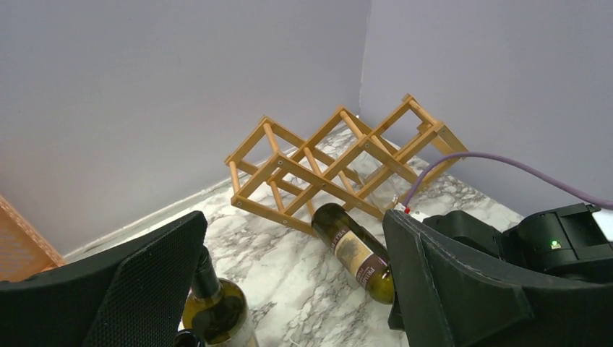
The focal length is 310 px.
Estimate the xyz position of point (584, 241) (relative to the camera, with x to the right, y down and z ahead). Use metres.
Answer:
(0.250, 0.058, 0.281)

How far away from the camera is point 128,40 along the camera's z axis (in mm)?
521

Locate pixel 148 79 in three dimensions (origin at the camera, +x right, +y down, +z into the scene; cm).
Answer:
(-29.7, -18.1, 57.4)

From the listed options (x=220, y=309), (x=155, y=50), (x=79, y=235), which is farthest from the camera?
(x=79, y=235)

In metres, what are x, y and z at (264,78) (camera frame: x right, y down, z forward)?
(-0.107, -0.234, 0.740)

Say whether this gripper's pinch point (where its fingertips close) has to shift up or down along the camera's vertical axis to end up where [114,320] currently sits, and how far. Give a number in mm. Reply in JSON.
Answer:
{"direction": "down", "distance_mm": 18}

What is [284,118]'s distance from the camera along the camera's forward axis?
0.851 meters

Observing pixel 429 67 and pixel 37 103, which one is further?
pixel 429 67

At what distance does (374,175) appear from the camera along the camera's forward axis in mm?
632

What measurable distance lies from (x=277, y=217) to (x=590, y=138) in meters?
0.619

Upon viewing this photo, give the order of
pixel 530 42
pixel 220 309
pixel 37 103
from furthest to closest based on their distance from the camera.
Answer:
pixel 530 42 → pixel 37 103 → pixel 220 309

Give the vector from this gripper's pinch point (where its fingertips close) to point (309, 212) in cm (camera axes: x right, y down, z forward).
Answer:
(0.7, 6.3, 57.6)

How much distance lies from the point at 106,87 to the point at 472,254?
2.050ft

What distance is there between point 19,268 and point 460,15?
100.1 centimetres

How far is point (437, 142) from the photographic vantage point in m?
0.631

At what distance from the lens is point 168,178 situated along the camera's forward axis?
710 millimetres

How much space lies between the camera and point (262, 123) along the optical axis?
58.9cm

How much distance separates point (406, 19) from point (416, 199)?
449mm

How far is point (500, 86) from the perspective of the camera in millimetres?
677

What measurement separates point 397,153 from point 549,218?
353mm

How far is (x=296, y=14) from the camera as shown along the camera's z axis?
0.706m

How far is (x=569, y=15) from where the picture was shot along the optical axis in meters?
0.541

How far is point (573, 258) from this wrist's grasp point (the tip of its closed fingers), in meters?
0.277

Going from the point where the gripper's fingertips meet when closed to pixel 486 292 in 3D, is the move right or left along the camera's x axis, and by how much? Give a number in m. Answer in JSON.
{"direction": "right", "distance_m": 0.045}

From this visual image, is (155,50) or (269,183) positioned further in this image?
(269,183)

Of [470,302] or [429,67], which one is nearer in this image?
[470,302]

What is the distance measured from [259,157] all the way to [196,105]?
0.804 ft
